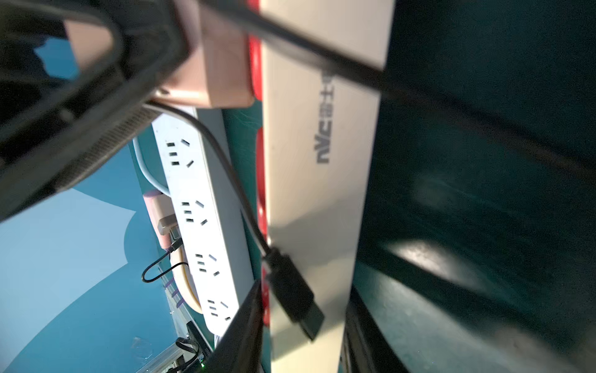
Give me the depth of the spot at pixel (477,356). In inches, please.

approximately 3.0 inches

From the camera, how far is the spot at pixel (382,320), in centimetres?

approximately 10.2 centimetres

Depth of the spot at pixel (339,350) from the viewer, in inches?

approximately 3.5 inches

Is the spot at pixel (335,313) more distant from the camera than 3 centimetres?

yes

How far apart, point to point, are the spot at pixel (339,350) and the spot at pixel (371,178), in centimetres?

approximately 6.9 centimetres

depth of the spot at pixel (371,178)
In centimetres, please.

approximately 8.7 centimetres

